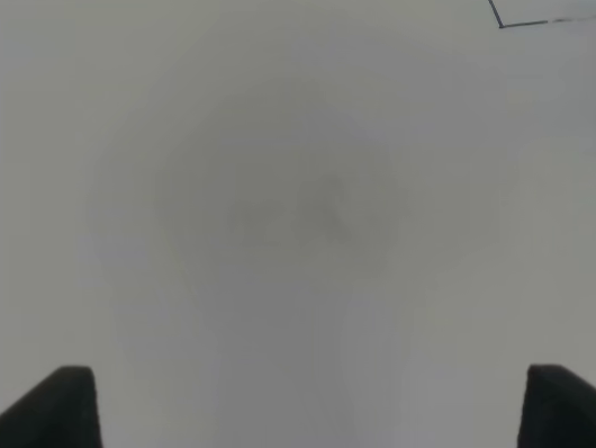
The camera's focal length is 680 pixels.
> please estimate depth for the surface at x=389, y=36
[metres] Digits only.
0.517
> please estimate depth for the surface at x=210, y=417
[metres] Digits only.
0.355
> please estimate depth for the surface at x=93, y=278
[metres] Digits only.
0.403
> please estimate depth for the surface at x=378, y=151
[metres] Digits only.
0.453
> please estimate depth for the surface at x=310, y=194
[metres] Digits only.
0.435
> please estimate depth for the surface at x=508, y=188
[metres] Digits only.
0.433
